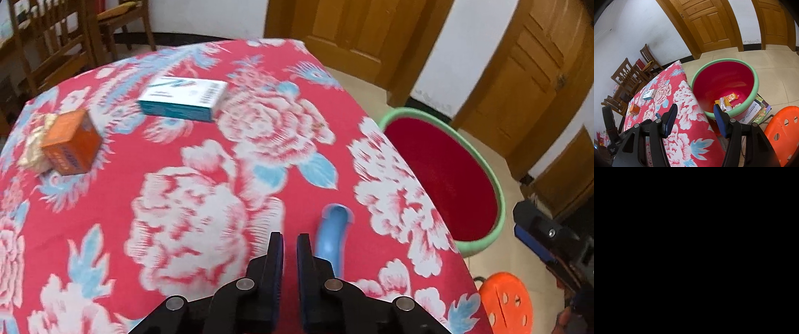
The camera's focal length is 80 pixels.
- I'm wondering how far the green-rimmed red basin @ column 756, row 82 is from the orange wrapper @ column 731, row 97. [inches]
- Approximately 10.7 inches.
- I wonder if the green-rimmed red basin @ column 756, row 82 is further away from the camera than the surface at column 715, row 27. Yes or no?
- No.
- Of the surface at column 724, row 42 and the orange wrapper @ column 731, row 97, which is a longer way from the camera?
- The surface at column 724, row 42.
